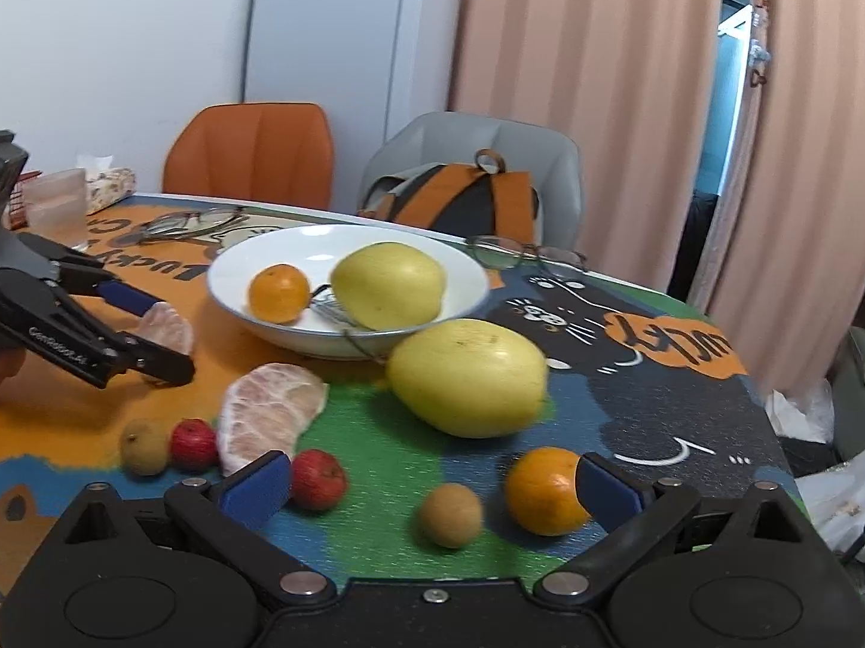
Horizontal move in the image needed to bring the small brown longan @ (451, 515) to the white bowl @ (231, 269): left.
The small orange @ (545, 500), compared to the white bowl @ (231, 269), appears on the right side in the image.
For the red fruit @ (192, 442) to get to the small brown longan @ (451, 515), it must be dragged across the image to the right.
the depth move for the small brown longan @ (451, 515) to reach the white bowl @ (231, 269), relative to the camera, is farther
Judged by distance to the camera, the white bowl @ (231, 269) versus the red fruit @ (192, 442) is farther.
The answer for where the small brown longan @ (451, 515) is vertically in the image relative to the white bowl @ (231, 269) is down.
